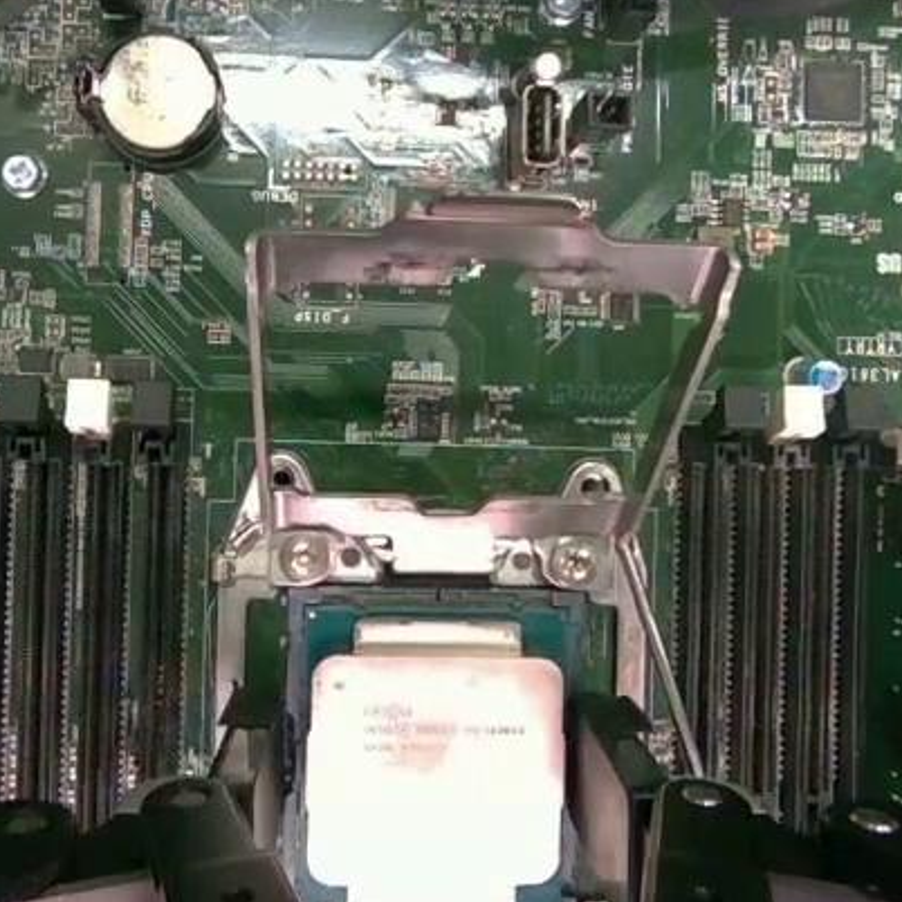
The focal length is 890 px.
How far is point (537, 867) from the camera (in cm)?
15.1
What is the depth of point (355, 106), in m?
0.160
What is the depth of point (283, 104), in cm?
15.9
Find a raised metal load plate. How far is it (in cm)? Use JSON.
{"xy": [483, 261], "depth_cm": 16.1}
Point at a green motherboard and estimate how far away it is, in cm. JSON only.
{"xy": [402, 351], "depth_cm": 16.0}
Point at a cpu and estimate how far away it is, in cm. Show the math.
Position in the image: (436, 755)
Edge pixels: (296, 745), (563, 751)
Span in pixels = √((563 − 296)² + (751 − 745)²) = 267 px
True span ≈ 4.5 cm
Distance from the camera = focal length × true span ÷ span in pixels = 890 × 4.5 ÷ 267 = 15.0 cm
